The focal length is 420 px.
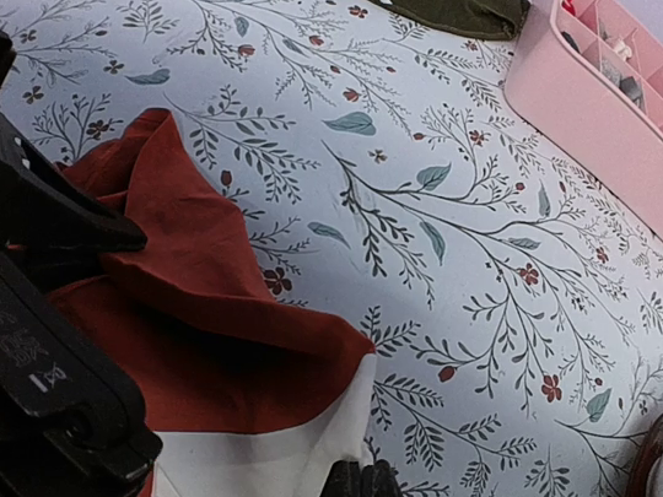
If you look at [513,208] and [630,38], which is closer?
[513,208]

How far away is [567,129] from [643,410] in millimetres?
233

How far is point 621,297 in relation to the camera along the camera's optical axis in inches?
10.76

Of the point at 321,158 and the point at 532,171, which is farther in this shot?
the point at 532,171

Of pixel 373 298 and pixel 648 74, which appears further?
pixel 648 74

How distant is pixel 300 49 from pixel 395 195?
0.412ft

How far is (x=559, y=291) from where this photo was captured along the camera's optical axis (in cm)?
25.5

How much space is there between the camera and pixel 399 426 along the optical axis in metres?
0.193

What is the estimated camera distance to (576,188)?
301 millimetres

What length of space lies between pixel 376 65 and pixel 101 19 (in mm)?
203

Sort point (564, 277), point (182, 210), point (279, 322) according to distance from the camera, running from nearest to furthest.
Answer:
point (279, 322)
point (182, 210)
point (564, 277)

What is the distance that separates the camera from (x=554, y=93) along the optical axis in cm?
27.1

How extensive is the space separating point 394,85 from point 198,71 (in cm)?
13.5

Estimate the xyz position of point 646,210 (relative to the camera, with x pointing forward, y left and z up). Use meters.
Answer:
(0.304, -0.285, 0.037)

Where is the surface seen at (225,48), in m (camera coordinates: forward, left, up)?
(0.251, 0.072, 0.133)

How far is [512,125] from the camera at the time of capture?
11.92 inches

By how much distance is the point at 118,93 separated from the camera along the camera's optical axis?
21.8 cm

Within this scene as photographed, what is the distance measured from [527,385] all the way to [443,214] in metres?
0.117

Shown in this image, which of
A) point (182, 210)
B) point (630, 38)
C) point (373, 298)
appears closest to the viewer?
point (182, 210)

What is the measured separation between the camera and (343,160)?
0.242 m

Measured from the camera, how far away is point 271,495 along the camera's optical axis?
15.1 centimetres

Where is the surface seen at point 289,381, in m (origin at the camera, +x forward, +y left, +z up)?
(0.149, 0.016, -0.049)

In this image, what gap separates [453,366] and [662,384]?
217 mm
